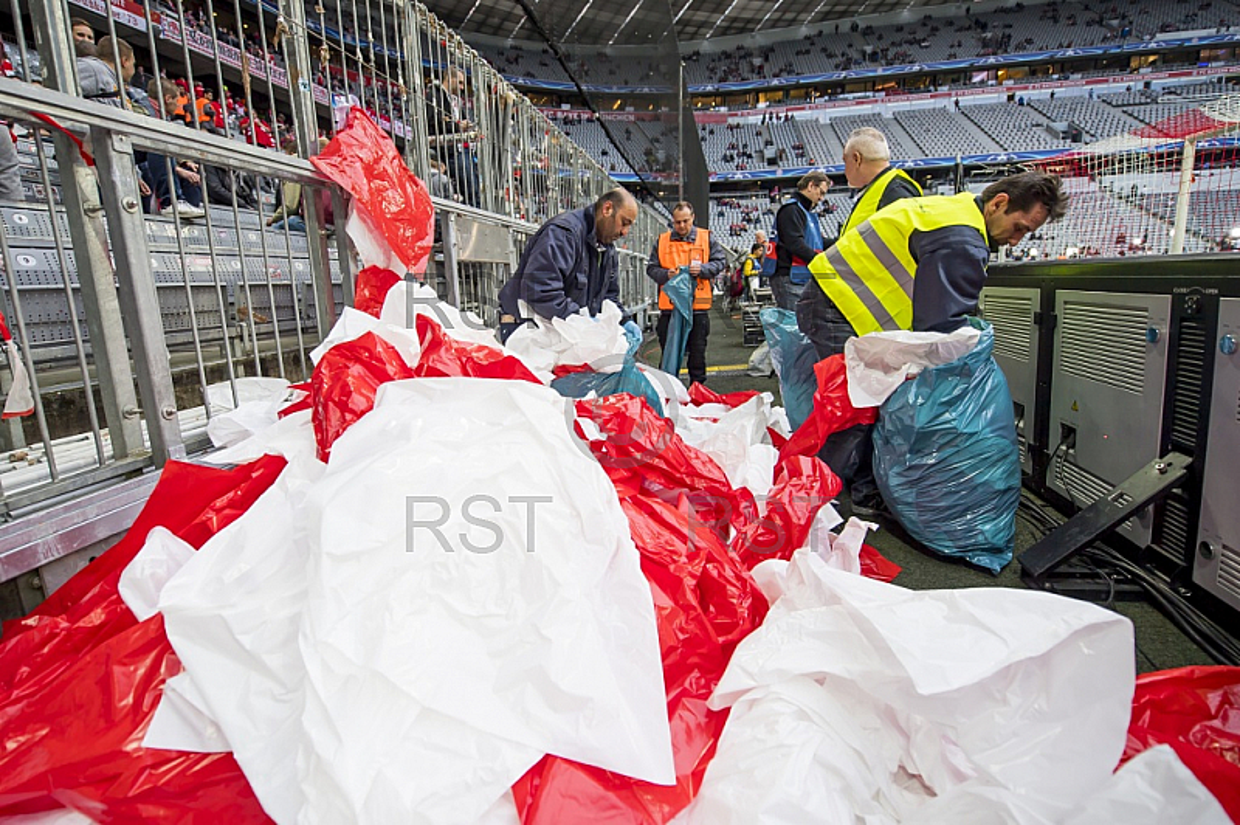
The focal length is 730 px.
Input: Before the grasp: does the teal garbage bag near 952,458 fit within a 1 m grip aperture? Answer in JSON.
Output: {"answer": true}
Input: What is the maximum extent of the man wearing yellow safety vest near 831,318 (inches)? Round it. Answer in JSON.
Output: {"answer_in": 67}
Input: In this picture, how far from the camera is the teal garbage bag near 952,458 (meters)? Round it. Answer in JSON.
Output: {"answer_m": 2.56}
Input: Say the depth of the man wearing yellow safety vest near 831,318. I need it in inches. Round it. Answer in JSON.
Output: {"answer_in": 127}
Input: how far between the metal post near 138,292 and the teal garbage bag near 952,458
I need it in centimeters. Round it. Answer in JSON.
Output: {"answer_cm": 259}
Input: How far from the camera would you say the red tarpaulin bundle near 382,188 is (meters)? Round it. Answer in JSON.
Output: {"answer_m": 2.74}
